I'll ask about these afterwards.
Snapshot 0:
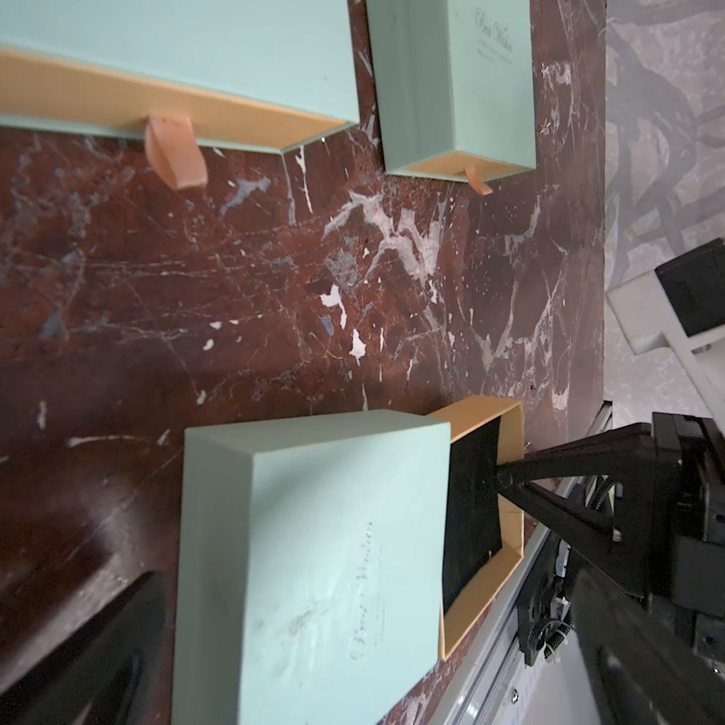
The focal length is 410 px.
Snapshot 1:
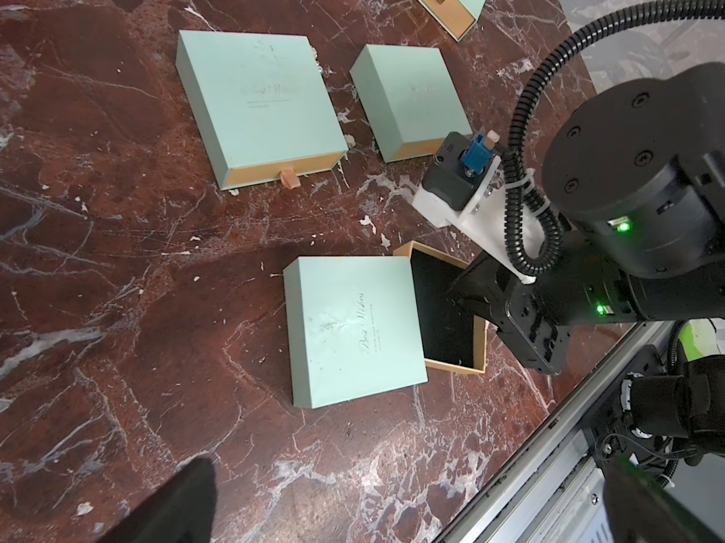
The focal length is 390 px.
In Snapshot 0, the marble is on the left.
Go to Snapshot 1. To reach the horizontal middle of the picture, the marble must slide right.
